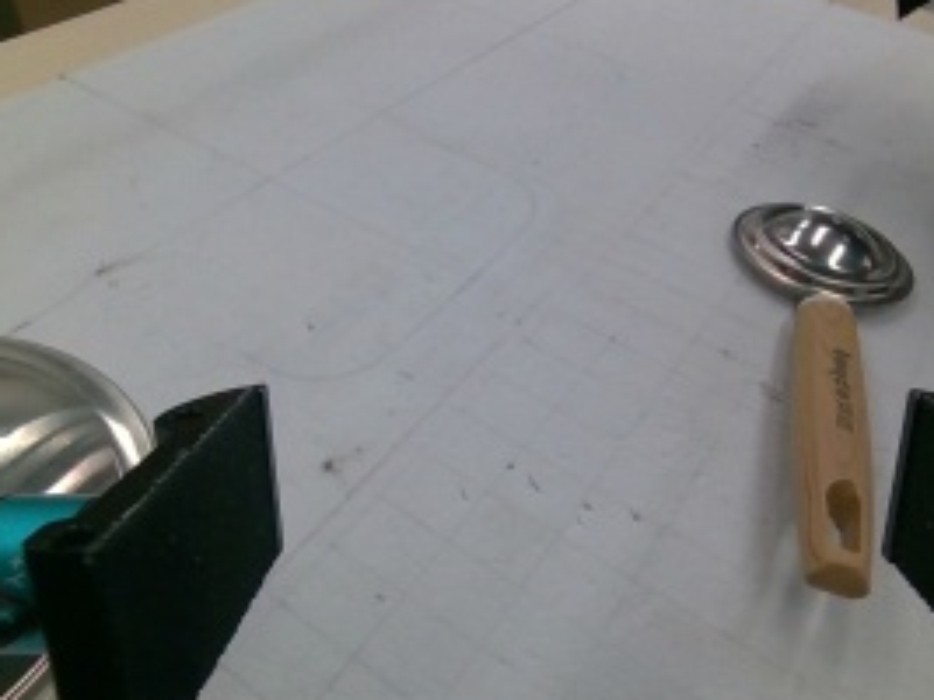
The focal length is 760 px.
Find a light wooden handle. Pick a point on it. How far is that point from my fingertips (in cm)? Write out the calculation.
Where the fingertips would meet: at (572, 438), depth ≈ 11.4 cm
Light wooden handle: at (834, 453), depth ≈ 21.0 cm
Forward = object depth − fingertip depth = 21.0 − 11.4 = 9.6 cm
Right of the fingertips ≈ 8.1 cm
Down from the fingertips ≈ 1.1 cm
Straight-line distance = √(forward² + right² + down²) = √(9.6² + 8.1² + 1.1²) = 12.6 cm
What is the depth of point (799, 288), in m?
0.293
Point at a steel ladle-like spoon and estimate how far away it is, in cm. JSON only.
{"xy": [823, 257], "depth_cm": 30.4}
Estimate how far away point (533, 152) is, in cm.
34.5
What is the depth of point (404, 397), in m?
0.241
